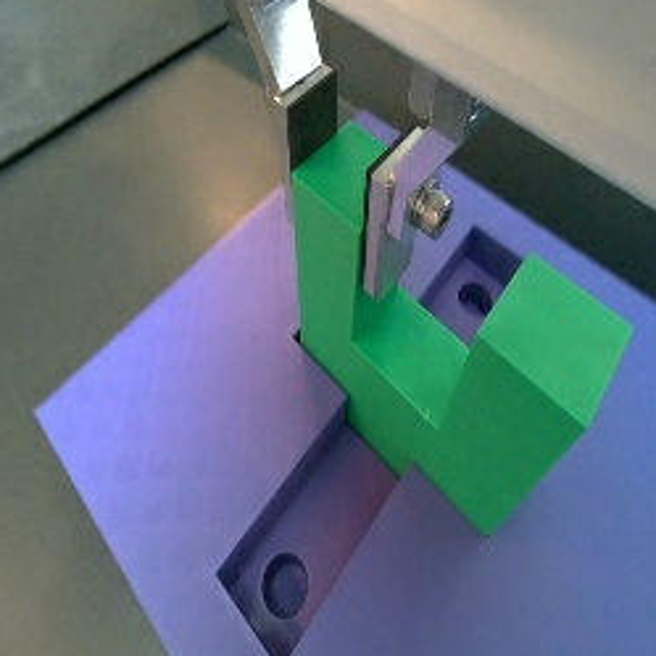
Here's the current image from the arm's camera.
Guess how far point (x=588, y=328) is from the lens.
Close to 112 millimeters.
I want to know how far point (x=180, y=480) is from the camera.
Roughly 165 millimeters from the viewpoint.
Tell me how far into the scene point (x=299, y=114) sits, measured from the camera.
130 millimeters.
